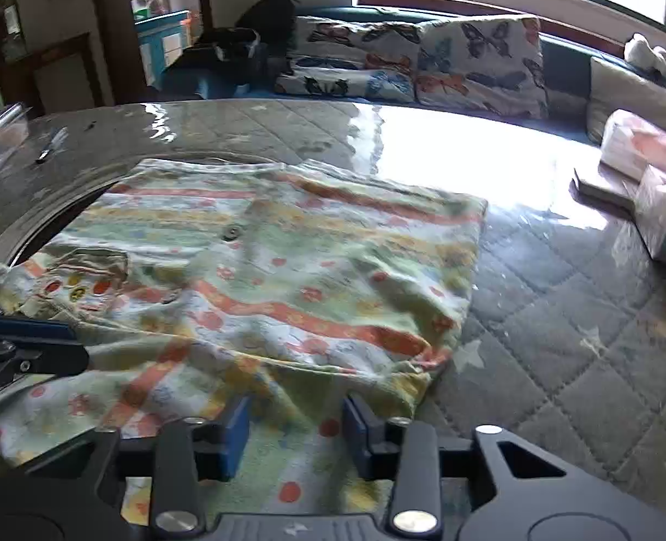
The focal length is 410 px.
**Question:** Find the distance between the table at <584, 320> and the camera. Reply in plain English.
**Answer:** From where the picture was taken, the table at <584, 320> is about 0.221 m away.

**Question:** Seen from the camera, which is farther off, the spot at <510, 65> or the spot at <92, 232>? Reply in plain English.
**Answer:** Of the spot at <510, 65> and the spot at <92, 232>, the camera is farther from the spot at <510, 65>.

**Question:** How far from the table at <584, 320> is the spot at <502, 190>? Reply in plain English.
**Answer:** The spot at <502, 190> and the table at <584, 320> sit about 0.156 m from each other.

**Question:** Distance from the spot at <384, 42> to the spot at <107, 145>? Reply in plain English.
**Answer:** A straight line from the spot at <107, 145> to the spot at <384, 42> would be 1.513 m long.

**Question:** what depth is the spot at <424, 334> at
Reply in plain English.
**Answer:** From the lens, the spot at <424, 334> is about 0.201 m away.

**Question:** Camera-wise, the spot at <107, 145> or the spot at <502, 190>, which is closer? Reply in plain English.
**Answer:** Between the spot at <107, 145> and the spot at <502, 190>, the lens is nearest to the spot at <502, 190>.

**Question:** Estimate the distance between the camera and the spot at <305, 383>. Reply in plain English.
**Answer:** The spot at <305, 383> sits 0.172 m from the camera.

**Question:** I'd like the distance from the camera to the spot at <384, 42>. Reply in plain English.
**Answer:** The spot at <384, 42> lies at roughly 1.588 m from the camera.

